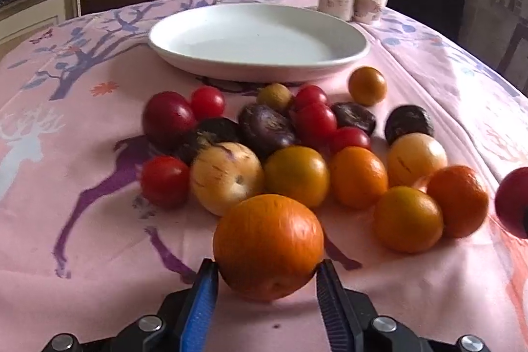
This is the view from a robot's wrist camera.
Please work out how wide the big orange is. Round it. The big orange: about 4cm.
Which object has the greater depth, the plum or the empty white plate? The empty white plate is the farther one.
